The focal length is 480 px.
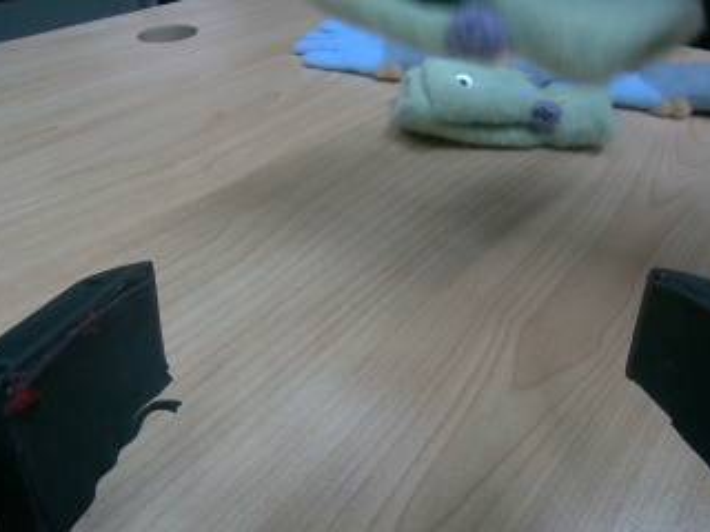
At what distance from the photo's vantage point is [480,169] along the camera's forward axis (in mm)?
241

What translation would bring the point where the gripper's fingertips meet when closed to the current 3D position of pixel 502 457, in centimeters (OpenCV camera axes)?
(3.1, 4.4, 1.6)

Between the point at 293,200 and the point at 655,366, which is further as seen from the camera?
the point at 293,200

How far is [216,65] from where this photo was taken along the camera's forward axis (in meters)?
0.349

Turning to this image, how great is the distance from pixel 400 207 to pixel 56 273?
14.2 centimetres

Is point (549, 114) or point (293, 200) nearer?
point (293, 200)

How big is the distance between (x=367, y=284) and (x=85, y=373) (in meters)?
0.121

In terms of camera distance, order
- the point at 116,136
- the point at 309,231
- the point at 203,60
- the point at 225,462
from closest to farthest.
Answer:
the point at 225,462 < the point at 309,231 < the point at 116,136 < the point at 203,60

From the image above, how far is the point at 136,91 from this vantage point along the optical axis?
315 mm

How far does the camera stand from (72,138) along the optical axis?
0.873 ft

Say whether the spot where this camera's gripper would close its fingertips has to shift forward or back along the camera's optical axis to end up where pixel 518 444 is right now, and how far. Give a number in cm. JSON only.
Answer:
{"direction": "forward", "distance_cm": 1.9}

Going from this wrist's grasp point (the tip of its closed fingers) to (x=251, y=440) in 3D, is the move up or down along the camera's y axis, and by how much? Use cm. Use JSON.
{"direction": "down", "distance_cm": 4.1}

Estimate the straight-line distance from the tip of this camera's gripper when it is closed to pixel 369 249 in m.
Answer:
0.083

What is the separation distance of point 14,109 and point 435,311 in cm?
29.3

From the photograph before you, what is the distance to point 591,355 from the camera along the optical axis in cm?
15.5

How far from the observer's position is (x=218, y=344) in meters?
0.158

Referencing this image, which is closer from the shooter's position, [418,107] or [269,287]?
[269,287]

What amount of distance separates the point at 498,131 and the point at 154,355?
0.726 feet

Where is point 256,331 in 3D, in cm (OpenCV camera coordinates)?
(-3.3, 2.2, 16.2)

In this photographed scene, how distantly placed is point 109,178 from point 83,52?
0.211 metres

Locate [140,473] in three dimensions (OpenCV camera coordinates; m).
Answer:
(-0.057, 0.055, 0.126)

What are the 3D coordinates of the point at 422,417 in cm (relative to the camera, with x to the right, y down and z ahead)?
(1.9, 4.4, 13.9)

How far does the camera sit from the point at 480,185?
231mm

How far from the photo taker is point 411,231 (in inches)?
8.00

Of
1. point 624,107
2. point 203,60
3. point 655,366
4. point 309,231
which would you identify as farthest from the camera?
point 203,60

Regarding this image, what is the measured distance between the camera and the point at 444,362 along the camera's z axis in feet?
0.503

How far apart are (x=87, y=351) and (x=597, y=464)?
0.414 ft
